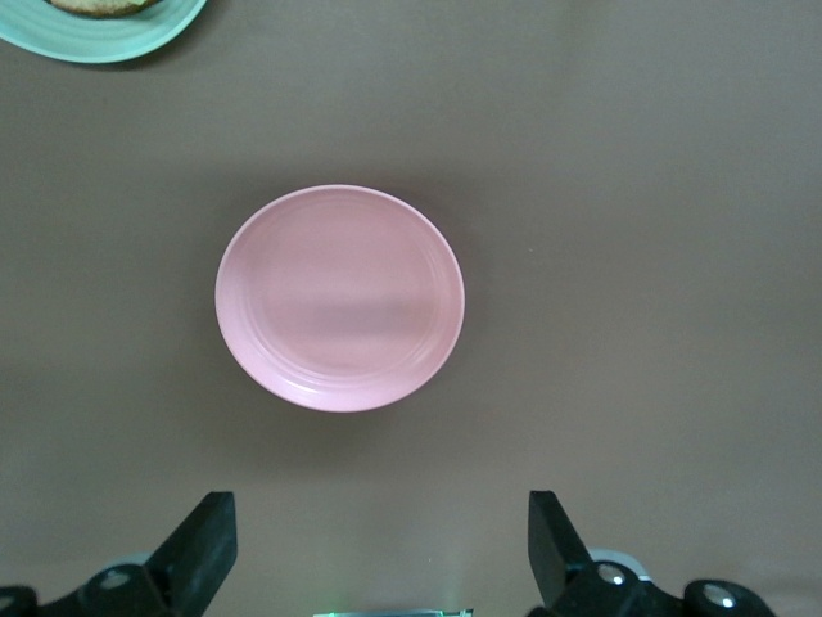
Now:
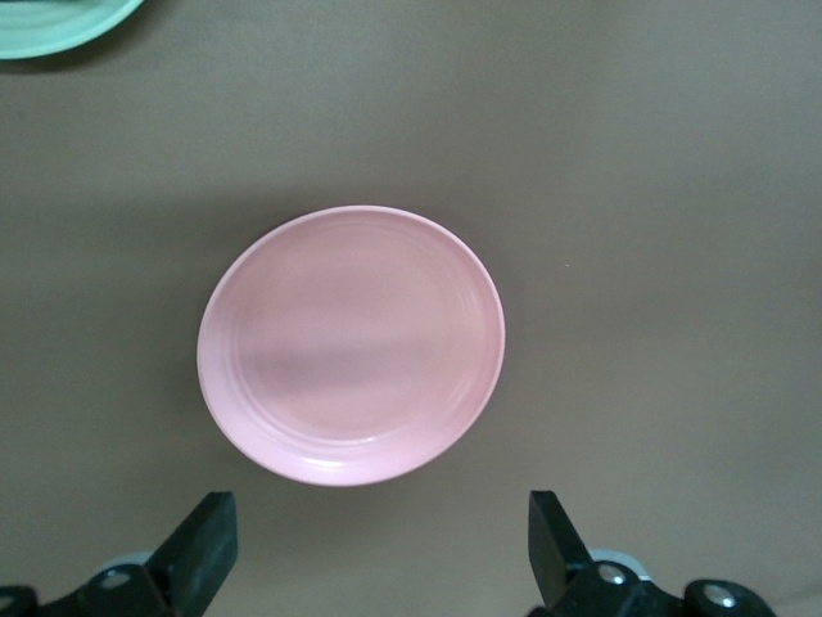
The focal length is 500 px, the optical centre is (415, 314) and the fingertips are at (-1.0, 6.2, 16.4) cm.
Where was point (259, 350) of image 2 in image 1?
[266, 294]
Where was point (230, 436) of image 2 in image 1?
[239, 360]
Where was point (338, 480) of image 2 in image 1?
[323, 406]
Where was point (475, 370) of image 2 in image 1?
[439, 333]
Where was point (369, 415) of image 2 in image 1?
[351, 358]
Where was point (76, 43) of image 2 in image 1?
[143, 52]
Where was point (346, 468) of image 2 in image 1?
[329, 397]
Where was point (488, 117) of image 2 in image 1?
[465, 118]
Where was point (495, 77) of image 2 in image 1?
[472, 85]
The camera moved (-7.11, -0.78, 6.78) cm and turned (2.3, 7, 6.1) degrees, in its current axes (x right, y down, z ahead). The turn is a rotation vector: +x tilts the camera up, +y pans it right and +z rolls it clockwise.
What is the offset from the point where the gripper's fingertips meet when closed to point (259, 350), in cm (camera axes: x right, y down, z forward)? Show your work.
Same point in image 1: (266, 294)
Lens distortion: small
Corrected for the turn = (266, 294) rotated by (-2.3, -7, -6.1) degrees = (196, 334)
Parallax in x = 196 - 259 = -63 px
Pixels from centre = 196 - 415 = -219 px
Depth = (focal length * move right - pixels from centre * move ahead) / parallax = (500 * (-7.11) - (-219) * 6.78) / (-63) = (-3555 - (-1484.82)) / (-63) = -2070.18 / (-63) = 32.9 cm
Right of the camera = (x - centre x) * depth / focal length = (259 - 415) * 32.9 / 500 = -10.3 cm
Down from the camera = (y - centre y) * depth / focal length = (350 - 314) * 32.9 / 500 = 2.4 cm
Offset = (right, down, depth) - fingertips = (-10.3, 2.4, 32.9) - (-1.0, 6.2, 16.4) = (-9.3, -3.8, 16.5) cm
Would the fingertips close on that exact spot? no
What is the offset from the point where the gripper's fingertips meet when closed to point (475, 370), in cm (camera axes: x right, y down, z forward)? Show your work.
Same point in image 1: (439, 333)
Lens distortion: small
Corrected for the turn = (439, 333) rotated by (-2.3, -7, -6.1) degrees = (381, 354)
Parallax in x = 381 - 475 = -94 px
Pixels from centre = 381 - 415 = -34 px
Depth = (focal length * move right - pixels from centre * move ahead) / parallax = (500 * (-7.11) - (-34) * 6.78) / (-94) = (-3555 - (-230.52)) / (-94) = -3324.48 / (-94) = 35.4 cm
Right of the camera = (x - centre x) * depth / focal length = (475 - 415) * 35.4 / 500 = 4.2 cm
Down from the camera = (y - centre y) * depth / focal length = (370 - 314) * 35.4 / 500 = 4.0 cm
Offset = (right, down, depth) - fingertips = (4.2, 4.0, 35.4) - (-1.0, 6.2, 16.4) = (5.2, -2.2, 19.0) cm
Would the fingertips close on that exact spot? no
